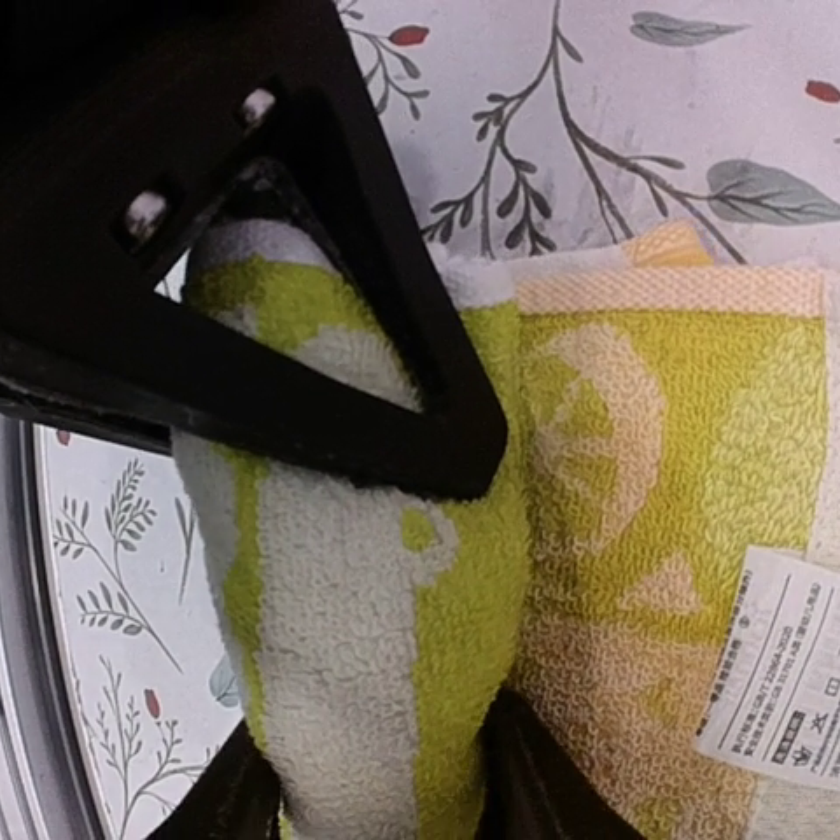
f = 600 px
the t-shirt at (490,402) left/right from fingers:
Can't see any t-shirt.
L/R of the white label at (807,665) w.r.t. gripper:
Right.
